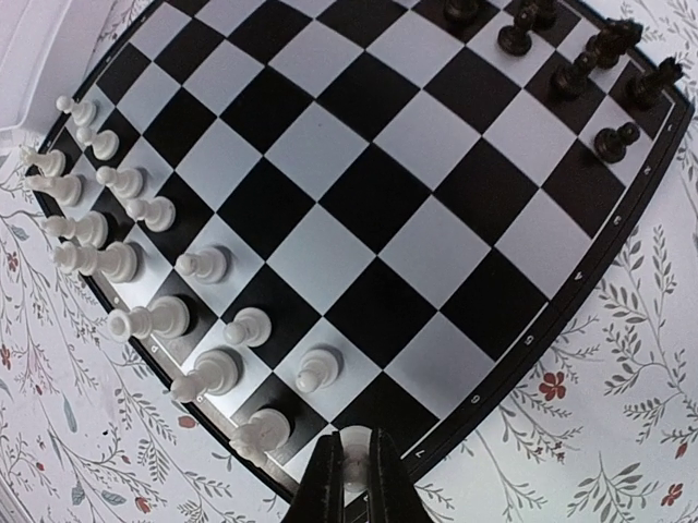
How far away does the board seen at column 360, row 295 sit from the point where this was shot? Report lengths in centimetres.
Answer: 14.1 centimeters
Determine whether the spot at pixel column 622, row 282 is positioned farther from the camera than the spot at pixel column 89, row 389. (yes/no)
Answer: No
Estimate the true distance between the board seen at column 360, row 295 and the spot at pixel column 242, row 386. Report lengths in centimetres.
Answer: 6.3 centimeters
depth of the spot at pixel column 123, row 156
Report lengths in centimetres.
Answer: 15.9 centimeters
From the camera, how far is the spot at pixel column 116, row 158? Report lengths in centimetres.
Answer: 15.9 centimeters
Tell me the distance from the viewpoint to the spot at pixel column 242, row 386. Report lengths in centimetres.
Answer: 14.6 centimeters
What distance is there between the spot at pixel column 164, row 136 and the spot at pixel column 123, row 156? Report lengths in centimetres.
Answer: 2.6 centimeters
